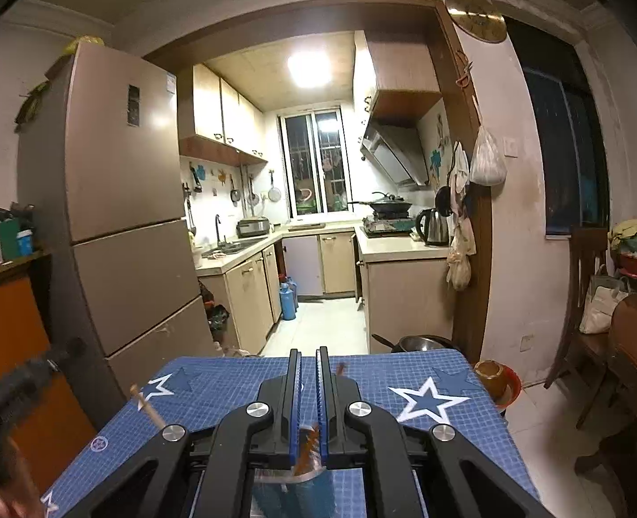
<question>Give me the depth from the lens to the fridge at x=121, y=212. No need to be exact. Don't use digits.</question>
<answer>seventy centimetres</answer>
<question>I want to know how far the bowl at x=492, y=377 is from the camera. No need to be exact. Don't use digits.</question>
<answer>ninety-four centimetres</answer>
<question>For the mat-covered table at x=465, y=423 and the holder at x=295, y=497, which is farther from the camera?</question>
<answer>the mat-covered table</answer>
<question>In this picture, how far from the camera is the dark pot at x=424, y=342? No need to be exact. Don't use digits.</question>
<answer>one hundred forty centimetres</answer>
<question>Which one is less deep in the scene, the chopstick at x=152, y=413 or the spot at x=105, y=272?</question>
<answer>the chopstick at x=152, y=413</answer>
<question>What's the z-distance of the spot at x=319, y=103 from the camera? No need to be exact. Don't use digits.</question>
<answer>three hundred centimetres</answer>
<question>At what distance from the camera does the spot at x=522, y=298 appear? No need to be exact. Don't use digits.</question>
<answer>one hundred seven centimetres</answer>
